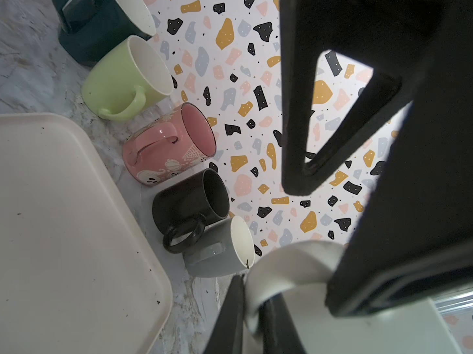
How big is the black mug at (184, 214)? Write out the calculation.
Actual size ≈ 12.2 cm
Endpoints: (158, 228), (227, 193)
Size in pixels = sqrt((227 - 158)^2 + (228 - 193)^2) = 77 px
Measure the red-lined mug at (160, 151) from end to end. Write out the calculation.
Actual size ≈ 14.0 cm
Endpoints: (128, 171), (208, 123)
Size in pixels = sqrt((208 - 128)^2 + (171 - 123)^2) = 93 px
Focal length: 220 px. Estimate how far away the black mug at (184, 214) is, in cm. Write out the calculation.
Depth = focal length * actual size / size in pixels = 220 * 12.2 / 77 = 34.9 cm
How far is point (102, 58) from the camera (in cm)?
29.1
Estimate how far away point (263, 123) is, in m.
0.563
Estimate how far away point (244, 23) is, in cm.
50.9
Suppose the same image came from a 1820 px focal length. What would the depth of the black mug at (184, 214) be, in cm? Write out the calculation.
Depth = focal length * actual size / size in pixels = 1820 * 12.2 / 77 = 288.4 cm
